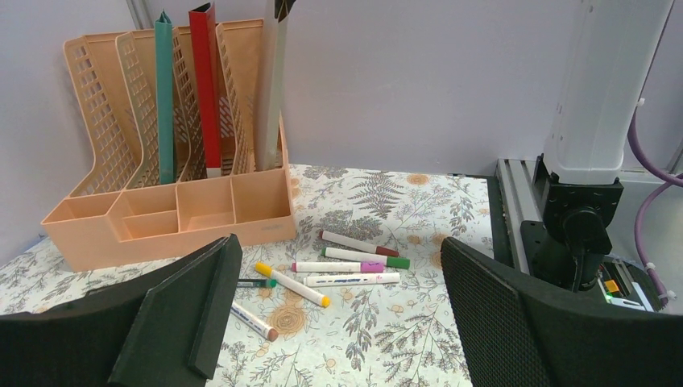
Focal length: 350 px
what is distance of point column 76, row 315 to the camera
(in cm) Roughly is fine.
6
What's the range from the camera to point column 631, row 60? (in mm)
275
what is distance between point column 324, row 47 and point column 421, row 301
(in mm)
504
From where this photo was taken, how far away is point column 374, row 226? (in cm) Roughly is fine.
54
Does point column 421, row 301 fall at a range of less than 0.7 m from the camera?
Yes.
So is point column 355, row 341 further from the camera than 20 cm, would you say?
Yes.
